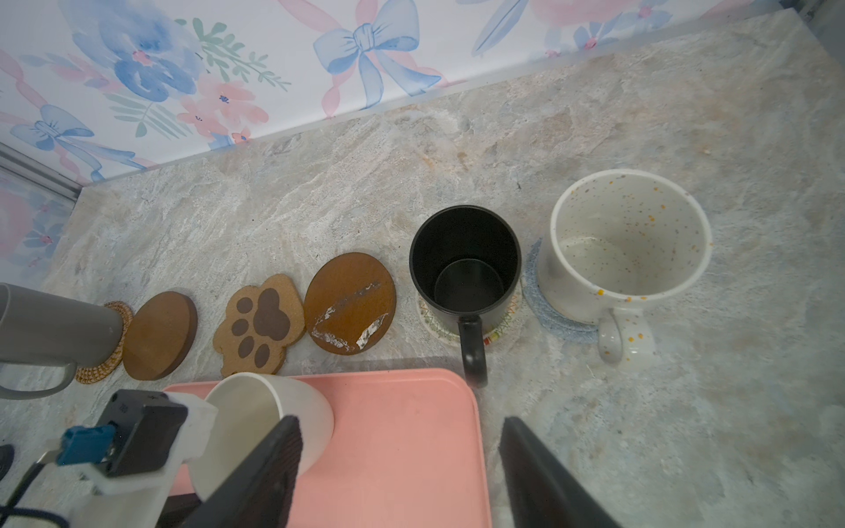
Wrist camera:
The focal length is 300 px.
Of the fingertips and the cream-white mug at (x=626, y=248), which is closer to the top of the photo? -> the cream-white mug at (x=626, y=248)
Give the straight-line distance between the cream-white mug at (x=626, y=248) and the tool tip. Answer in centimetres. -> ~27.3 centimeters
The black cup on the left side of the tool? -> no
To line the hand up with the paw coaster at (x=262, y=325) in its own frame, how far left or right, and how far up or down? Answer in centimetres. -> left: 17.8 centimeters, down: 14.1 centimeters
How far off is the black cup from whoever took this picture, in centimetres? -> ~31.5 centimeters
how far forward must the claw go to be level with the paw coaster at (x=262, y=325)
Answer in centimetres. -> ~23.5 centimeters
